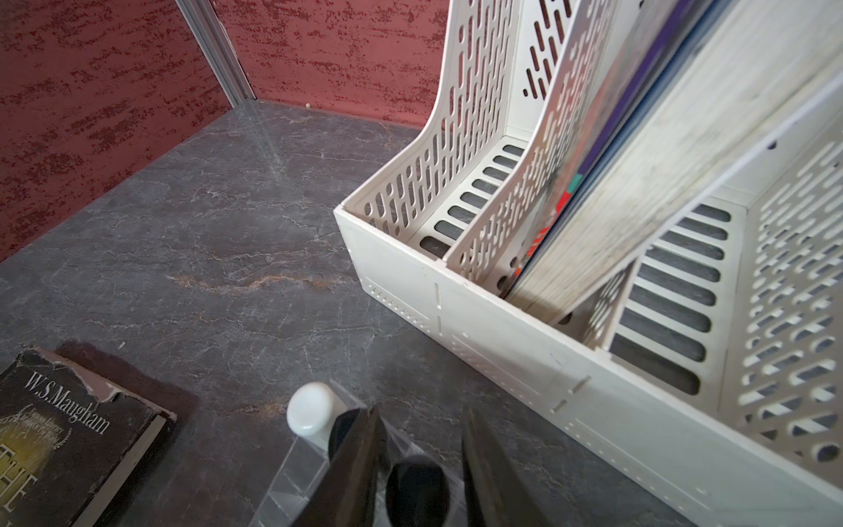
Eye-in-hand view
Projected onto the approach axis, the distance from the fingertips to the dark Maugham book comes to 6cm.
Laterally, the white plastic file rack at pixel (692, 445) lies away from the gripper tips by 11cm right.
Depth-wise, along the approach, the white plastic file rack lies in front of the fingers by 1cm.
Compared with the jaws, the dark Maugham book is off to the left.
